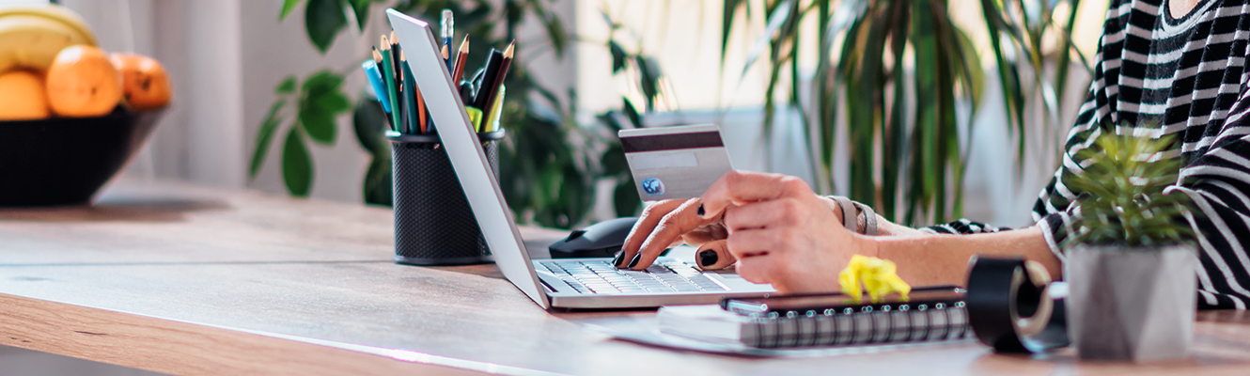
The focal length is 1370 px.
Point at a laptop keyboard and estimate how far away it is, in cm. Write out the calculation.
Location: (630, 277)
Edge pixels: (539, 262), (724, 288)
Size in pixels = sqrt((724 - 539)^2 + (288 - 262)^2) = 187 px
Actual size: about 14.0 cm
Distance from the camera = focal length * actual size / size in pixels = 1370 * 14.0 / 187 = 102.6 cm
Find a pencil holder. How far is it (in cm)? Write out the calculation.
Location: (435, 202)
Edge pixels: (427, 135), (444, 264)
Size in pixels = sqrt((444 - 427)^2 + (264 - 135)^2) = 130 px
Actual size: about 10.9 cm
Distance from the camera = focal length * actual size / size in pixels = 1370 * 10.9 / 130 = 114.9 cm
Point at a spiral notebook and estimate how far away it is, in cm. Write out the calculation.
Location: (818, 322)
Edge pixels: (660, 322), (965, 322)
Size in pixels = 965 - 660 = 305 px
Actual size: about 17.3 cm
Distance from the camera = focal length * actual size / size in pixels = 1370 * 17.3 / 305 = 77.7 cm
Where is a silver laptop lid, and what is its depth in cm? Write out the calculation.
Location: (466, 154)
Edge pixels: (391, 8), (544, 308)
Size in pixels = sqrt((544 - 391)^2 + (308 - 8)^2) = 337 px
Actual size: about 23.4 cm
Distance from the camera = focal length * actual size / size in pixels = 1370 * 23.4 / 337 = 95.1 cm
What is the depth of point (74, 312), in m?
0.938
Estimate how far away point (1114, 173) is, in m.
0.740
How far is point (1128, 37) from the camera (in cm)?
129.5
